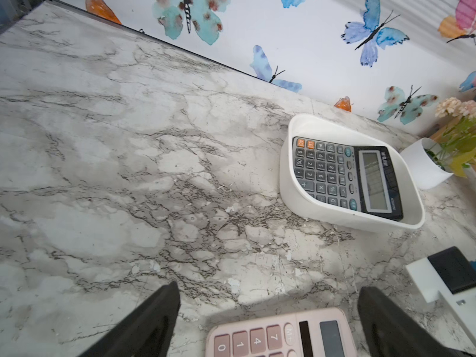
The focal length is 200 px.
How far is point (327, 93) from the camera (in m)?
0.513
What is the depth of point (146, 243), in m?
0.224
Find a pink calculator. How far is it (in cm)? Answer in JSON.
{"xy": [311, 332], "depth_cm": 21.8}
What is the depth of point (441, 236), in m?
0.416
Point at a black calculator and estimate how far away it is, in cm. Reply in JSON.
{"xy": [345, 175], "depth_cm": 33.4}
